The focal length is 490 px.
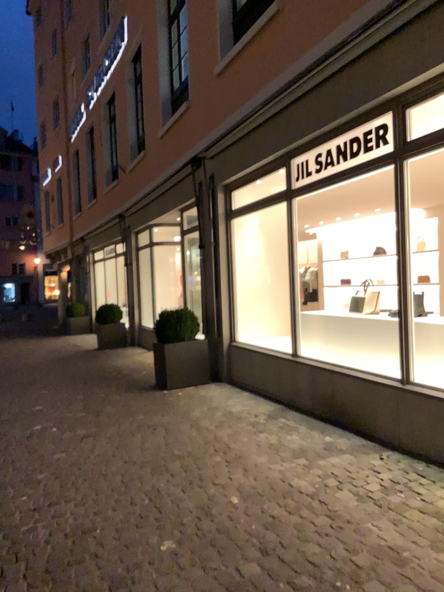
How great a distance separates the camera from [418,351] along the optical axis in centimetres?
362

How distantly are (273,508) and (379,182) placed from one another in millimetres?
2838

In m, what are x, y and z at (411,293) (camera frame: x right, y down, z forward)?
(1.40, 0.03, 3.62)

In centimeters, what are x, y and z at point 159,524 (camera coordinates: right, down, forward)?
(-33, 128, 268)

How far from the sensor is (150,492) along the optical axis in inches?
122

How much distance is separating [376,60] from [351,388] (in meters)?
2.57

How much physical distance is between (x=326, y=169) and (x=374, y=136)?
0.74 m

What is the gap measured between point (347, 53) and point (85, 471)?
12.0 ft

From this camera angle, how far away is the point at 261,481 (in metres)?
3.16

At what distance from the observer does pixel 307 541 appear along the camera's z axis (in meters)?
2.42

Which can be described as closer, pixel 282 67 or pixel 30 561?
pixel 30 561

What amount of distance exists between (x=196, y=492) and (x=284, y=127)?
3.47 m

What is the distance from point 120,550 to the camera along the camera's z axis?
246cm

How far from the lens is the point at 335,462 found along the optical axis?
3387 millimetres

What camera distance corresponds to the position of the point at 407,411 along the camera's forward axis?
355 centimetres

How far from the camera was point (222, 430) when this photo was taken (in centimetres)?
432

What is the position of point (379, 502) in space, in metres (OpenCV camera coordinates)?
(0.89, 1.19, 2.76)

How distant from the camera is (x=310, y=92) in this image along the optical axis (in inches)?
172

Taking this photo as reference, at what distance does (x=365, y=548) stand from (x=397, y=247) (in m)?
2.08
